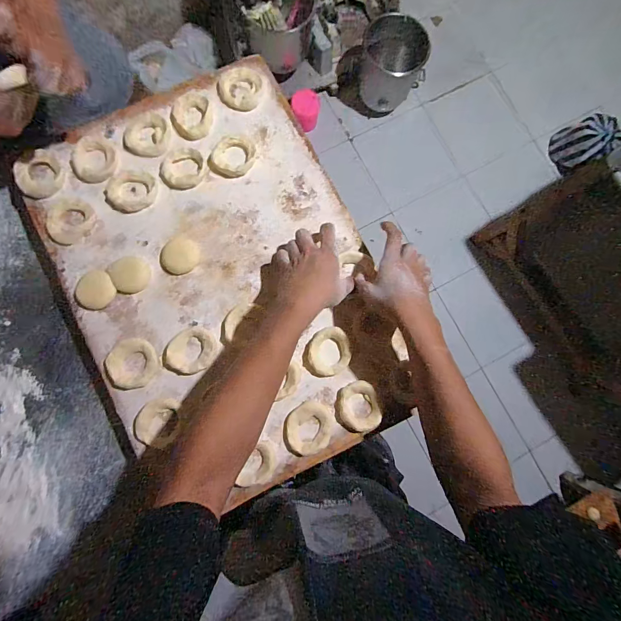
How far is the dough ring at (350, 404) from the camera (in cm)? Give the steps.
Opposite edges: (358, 380), (358, 433)
Actual size ≈ 7.4 cm
Size in the image = 433 - 380 = 53 px
Focal length ≈ 330 px
Distance = focal length * actual size / size in the image = 330 * 7.4 / 53 = 46.1 cm
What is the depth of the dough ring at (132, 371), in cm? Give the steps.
Opposite edges: (103, 365), (159, 365)
Actual size ≈ 7.8 cm
Size in the image = 159 - 103 = 56 px
Distance = focal length * actual size / size in the image = 330 * 7.8 / 56 = 46.0 cm
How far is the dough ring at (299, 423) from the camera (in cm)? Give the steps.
Opposite edges: (307, 401), (307, 456)
Actual size ≈ 7.6 cm
Size in the image = 456 - 401 = 55 px
Distance = focal length * actual size / size in the image = 330 * 7.6 / 55 = 45.6 cm
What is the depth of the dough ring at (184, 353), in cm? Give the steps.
Opposite edges: (164, 351), (217, 351)
Actual size ≈ 7.4 cm
Size in the image = 217 - 164 = 53 px
Distance = focal length * actual size / size in the image = 330 * 7.4 / 53 = 46.1 cm
